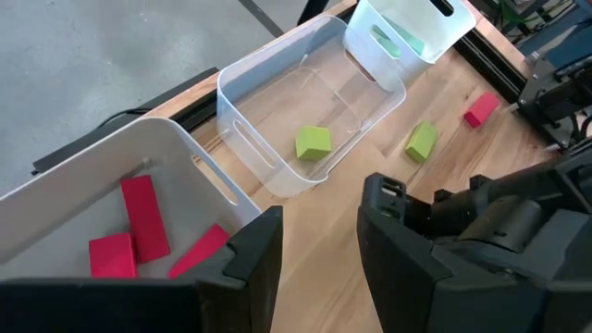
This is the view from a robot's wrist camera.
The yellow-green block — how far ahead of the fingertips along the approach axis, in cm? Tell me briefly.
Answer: 22.6 centimeters along the approach axis.
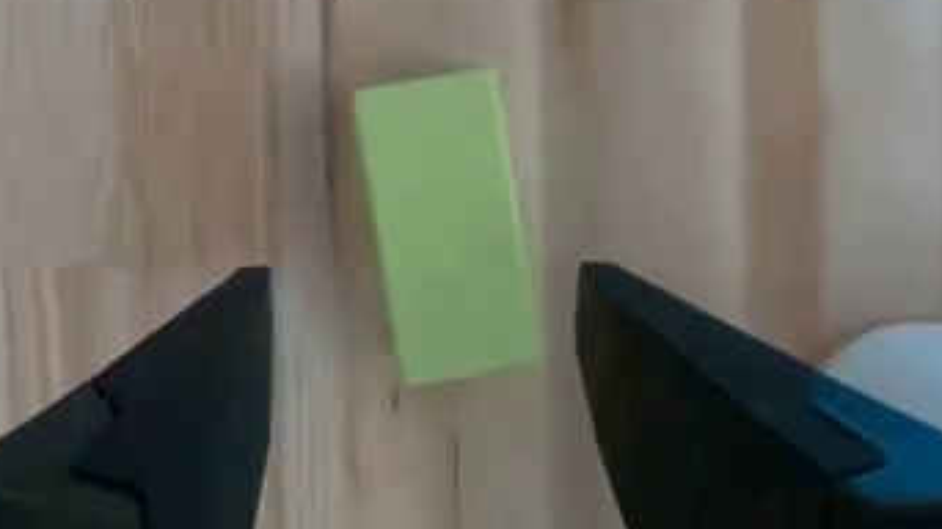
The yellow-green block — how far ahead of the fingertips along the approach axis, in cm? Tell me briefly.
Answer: 6.7 centimeters along the approach axis.
